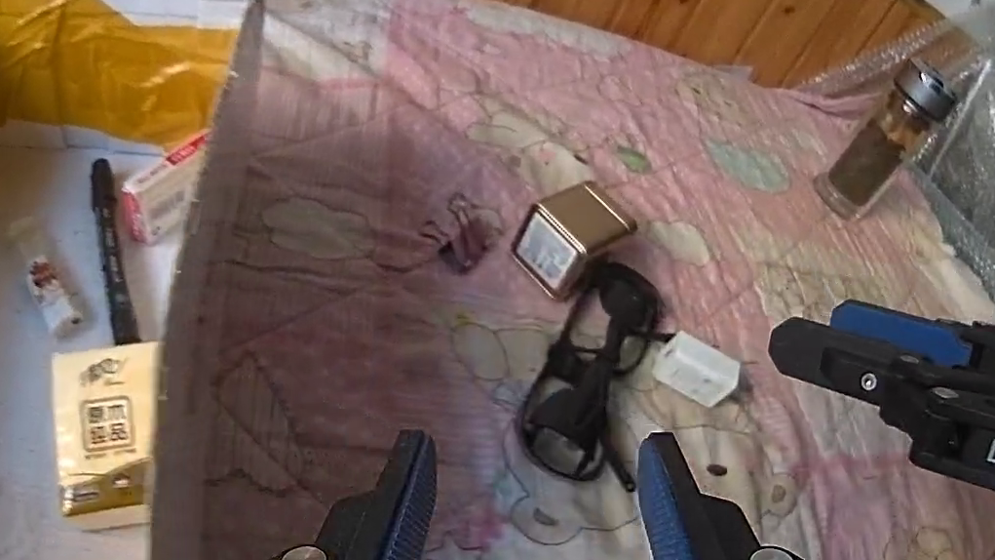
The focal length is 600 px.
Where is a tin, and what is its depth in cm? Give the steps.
Pixel: (570, 239)
Endpoints: (527, 273), (605, 196)
Apparent size = √((605 - 527)² + (273 - 196)²) = 110 px
True size ≈ 6.5 cm
Depth = focal length × true size / apparent size = 600 × 6.5 / 110 = 35.5 cm
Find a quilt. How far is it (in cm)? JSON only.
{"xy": [363, 191], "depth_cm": 35.1}
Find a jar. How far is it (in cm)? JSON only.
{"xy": [885, 139], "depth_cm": 52.2}
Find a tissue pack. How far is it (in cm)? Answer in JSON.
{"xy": [107, 431], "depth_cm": 18.8}
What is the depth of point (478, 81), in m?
0.465
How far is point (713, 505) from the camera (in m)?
0.092
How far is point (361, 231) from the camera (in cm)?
33.1
